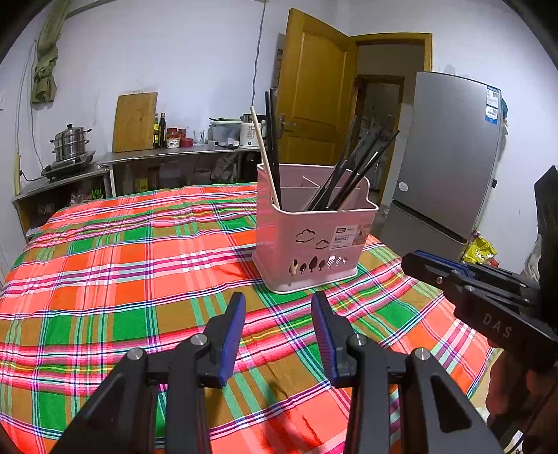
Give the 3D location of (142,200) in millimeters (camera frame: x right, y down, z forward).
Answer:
(-360, -74, 501)

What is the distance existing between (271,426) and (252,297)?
155 millimetres

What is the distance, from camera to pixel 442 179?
0.825m

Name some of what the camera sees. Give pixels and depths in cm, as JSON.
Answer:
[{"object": "plaid tablecloth", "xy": [120, 267], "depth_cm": 25.4}, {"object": "pink utensil basket", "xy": [309, 245], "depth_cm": 25.1}, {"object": "pale wooden chopstick", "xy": [264, 153], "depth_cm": 21.9}, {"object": "steel counter", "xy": [168, 151], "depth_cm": 116.4}, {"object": "grey fridge", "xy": [447, 155], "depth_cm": 77.4}]

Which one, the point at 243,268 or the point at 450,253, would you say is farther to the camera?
the point at 450,253

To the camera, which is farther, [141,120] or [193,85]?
[193,85]

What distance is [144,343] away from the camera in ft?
0.551

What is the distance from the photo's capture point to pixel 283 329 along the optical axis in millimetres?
216

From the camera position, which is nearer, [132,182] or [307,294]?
[307,294]

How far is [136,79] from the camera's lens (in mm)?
1064

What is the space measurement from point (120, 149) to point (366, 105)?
347.8cm

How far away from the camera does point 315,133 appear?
5.650ft

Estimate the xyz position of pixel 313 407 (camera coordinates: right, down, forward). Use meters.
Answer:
(0.029, 0.147, 0.134)

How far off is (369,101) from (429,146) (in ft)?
9.166

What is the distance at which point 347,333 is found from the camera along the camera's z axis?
77 mm

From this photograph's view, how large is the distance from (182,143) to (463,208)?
1739 mm

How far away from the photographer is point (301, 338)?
207mm

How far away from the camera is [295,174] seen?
0.304 m
